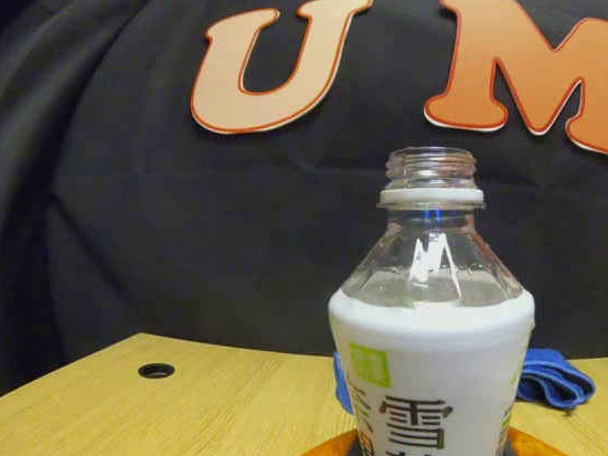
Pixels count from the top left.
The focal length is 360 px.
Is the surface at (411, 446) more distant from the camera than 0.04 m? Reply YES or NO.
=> YES.
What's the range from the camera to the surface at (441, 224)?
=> 0.086 m.
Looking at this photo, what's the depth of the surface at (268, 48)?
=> 0.526 m.
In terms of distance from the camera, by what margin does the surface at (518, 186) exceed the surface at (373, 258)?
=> 0.310 m.
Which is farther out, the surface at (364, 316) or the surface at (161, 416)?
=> The surface at (161, 416).
